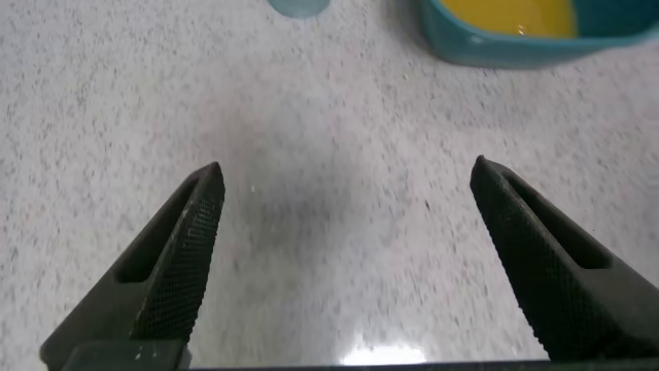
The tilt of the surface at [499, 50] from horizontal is 68°.
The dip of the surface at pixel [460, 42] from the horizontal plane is 68°.
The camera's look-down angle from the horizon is 75°.
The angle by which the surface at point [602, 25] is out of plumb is 1°.
